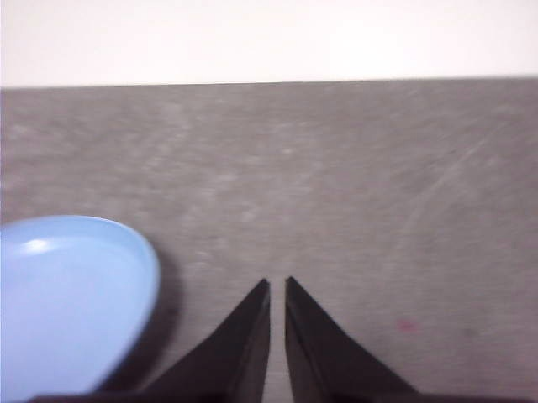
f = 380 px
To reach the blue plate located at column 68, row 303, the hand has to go left.
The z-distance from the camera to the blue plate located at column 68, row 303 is 271 mm.
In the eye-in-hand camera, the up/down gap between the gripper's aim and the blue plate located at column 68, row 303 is 94 mm down.
